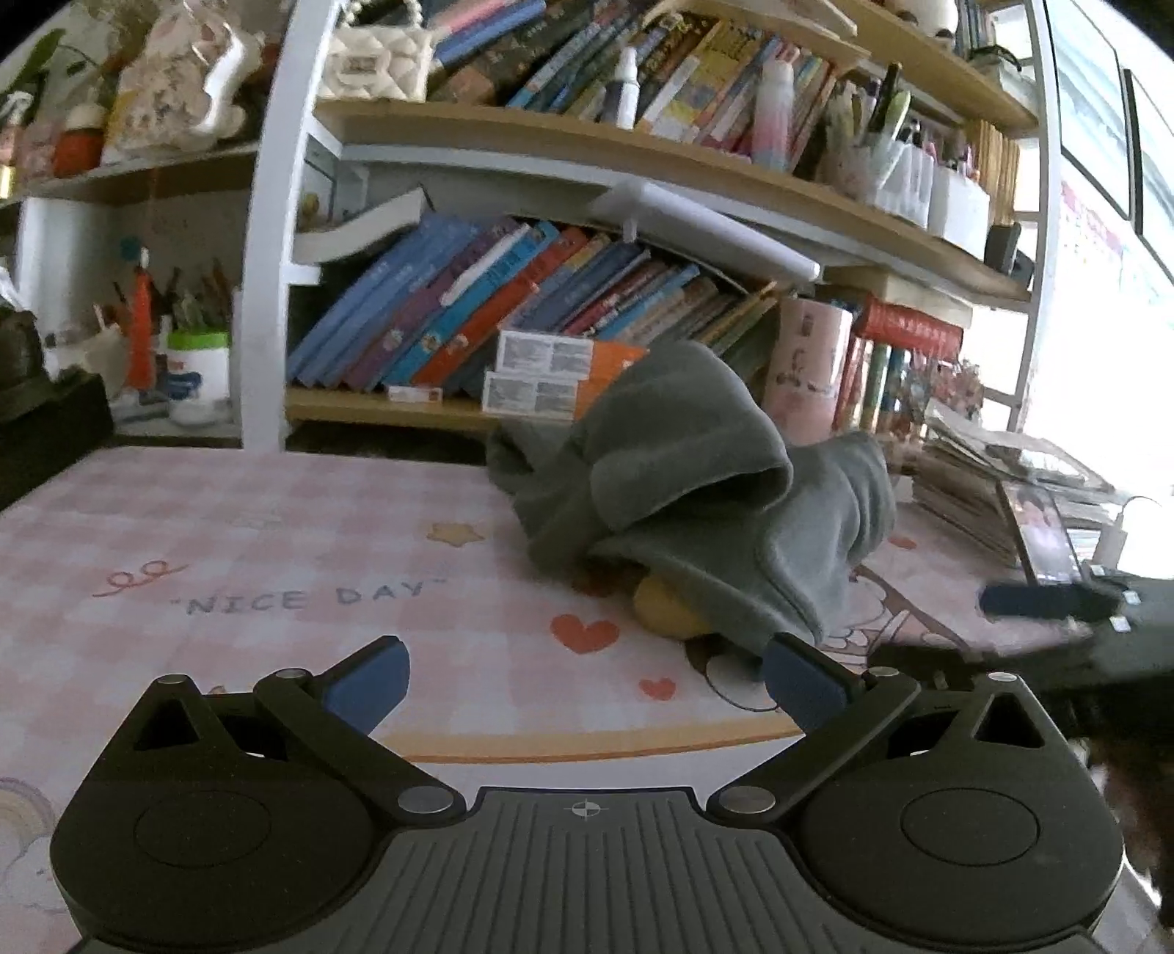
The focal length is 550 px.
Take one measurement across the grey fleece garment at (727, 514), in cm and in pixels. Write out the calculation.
Physical size ≈ 20.2 cm
Edge pixels: (565, 426), (848, 580)
Size in the image = √((848 - 565)² + (580 - 426)²) = 322 px
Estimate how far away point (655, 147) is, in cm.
42.7
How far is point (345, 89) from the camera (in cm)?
35.0
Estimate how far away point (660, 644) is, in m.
0.27
